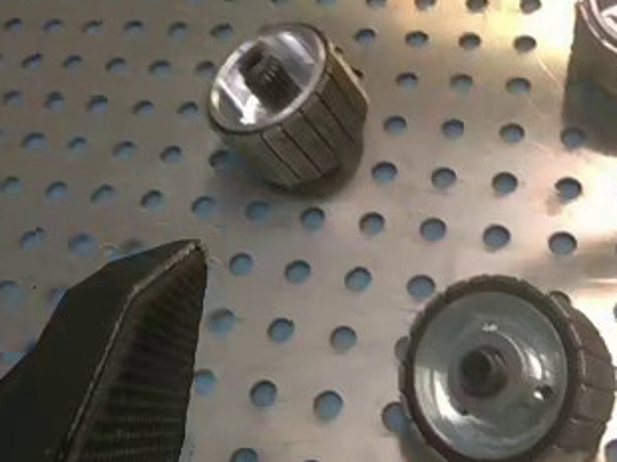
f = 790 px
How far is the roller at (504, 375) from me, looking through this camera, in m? 0.144 meters or so.
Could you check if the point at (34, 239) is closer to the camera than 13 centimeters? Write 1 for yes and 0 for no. 0
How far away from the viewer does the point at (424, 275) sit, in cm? It's about 17.9 centimeters away.
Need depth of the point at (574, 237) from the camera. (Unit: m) The point at (574, 237) sits about 0.174 meters away.
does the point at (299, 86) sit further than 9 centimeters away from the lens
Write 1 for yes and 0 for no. 1
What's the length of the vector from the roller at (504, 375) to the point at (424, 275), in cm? I get 4.0 centimeters.
